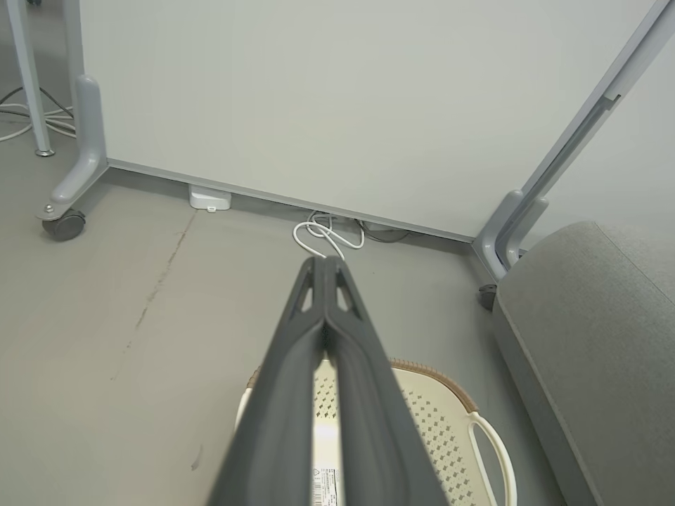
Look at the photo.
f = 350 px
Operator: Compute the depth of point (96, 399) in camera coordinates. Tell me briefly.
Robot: 45.3 centimetres.
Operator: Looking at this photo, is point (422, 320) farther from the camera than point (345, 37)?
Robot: Yes.
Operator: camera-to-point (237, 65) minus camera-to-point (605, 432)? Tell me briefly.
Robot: About 17.0 centimetres further away.
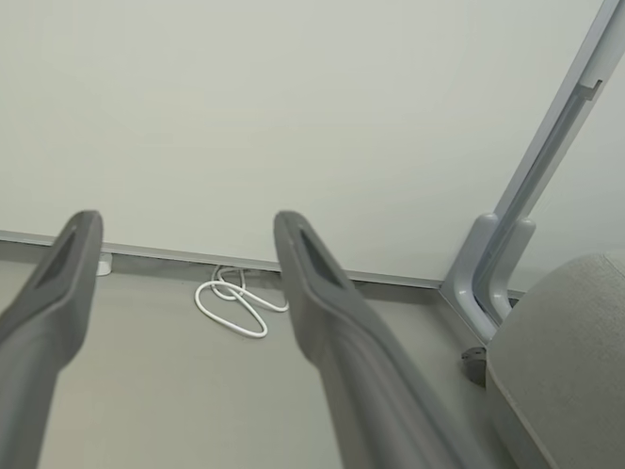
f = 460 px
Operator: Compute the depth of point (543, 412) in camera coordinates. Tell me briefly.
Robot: 64.4 centimetres.
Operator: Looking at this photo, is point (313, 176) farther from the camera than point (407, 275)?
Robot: No.
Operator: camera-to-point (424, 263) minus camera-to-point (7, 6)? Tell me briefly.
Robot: About 44.2 centimetres further away.
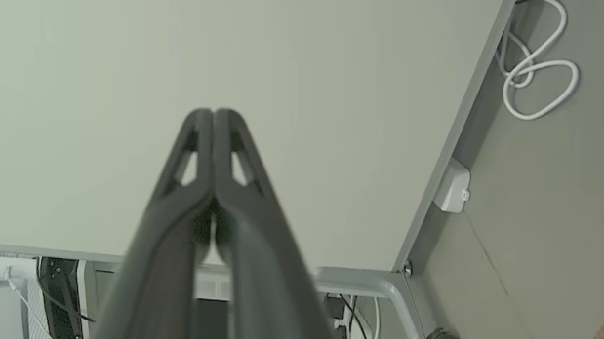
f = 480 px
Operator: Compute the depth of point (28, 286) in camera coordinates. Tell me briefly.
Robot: 105.8 centimetres.
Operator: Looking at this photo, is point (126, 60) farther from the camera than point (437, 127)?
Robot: No.
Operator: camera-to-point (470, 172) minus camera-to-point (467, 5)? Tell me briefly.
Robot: About 23.5 centimetres further away.
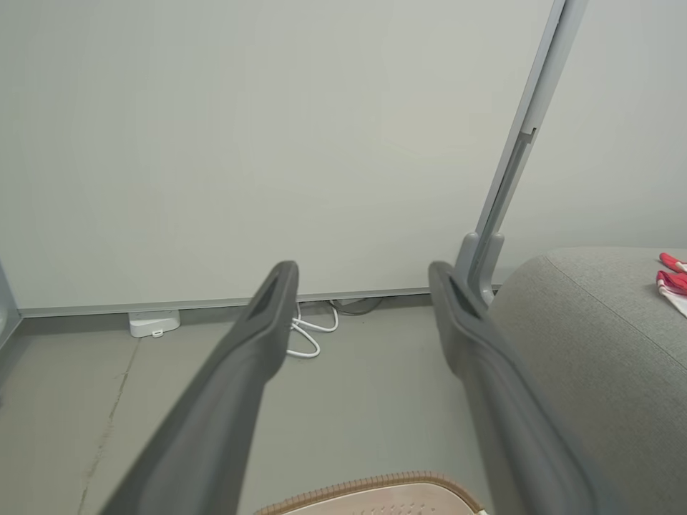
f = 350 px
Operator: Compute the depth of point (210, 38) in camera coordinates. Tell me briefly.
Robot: 51.5 centimetres.
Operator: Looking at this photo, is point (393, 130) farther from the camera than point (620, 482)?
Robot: Yes.
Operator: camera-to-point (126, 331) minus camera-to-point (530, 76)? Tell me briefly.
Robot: About 10.4 centimetres further away.
